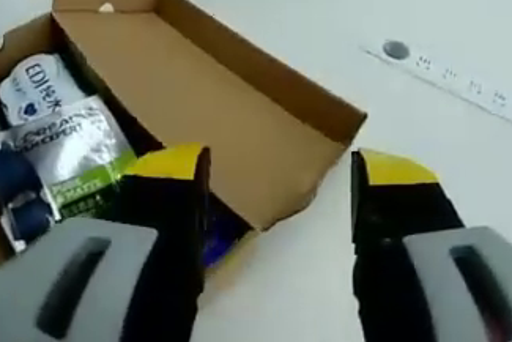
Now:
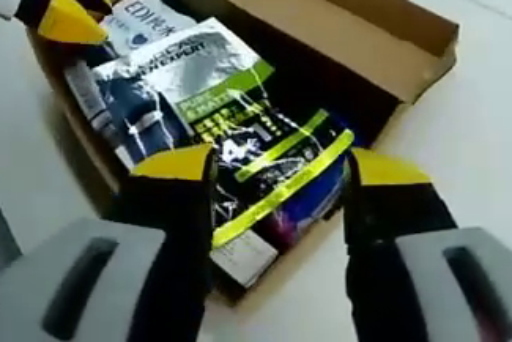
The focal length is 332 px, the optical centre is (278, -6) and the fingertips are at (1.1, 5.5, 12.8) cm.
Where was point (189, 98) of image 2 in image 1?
[61, 182]
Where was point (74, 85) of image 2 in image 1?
out of view
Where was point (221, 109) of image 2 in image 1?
[87, 198]
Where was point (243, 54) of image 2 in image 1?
[115, 142]
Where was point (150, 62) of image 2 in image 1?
[33, 138]
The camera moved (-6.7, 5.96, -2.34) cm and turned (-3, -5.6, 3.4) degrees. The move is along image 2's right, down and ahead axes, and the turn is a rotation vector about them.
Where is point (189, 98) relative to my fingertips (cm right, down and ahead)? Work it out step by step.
In image 1: (61, 182)
Lens distortion: too large to triangulate
Depth ≈ 21.0 cm
Right of the camera ≈ -6.0 cm
Down from the camera ≈ 7.0 cm
Offset = (right, down, depth) − fingertips = (-6.0, 7.0, 21.0) − (1.1, 5.5, 12.8) = (-7.1, 1.5, 8.2) cm
Is that point where the fingertips would close? no
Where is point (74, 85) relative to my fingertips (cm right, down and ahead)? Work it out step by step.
In image 1: out of view, so can't triangulate
Depth ≈ 25.4 cm
Right of the camera ≈ -18.7 cm
Down from the camera ≈ 8.3 cm
Offset = (right, down, depth) − fingertips = (-18.7, 8.3, 25.4) − (1.1, 5.5, 12.8) = (-19.8, 2.8, 12.6) cm
Is that point where the fingertips would close? no
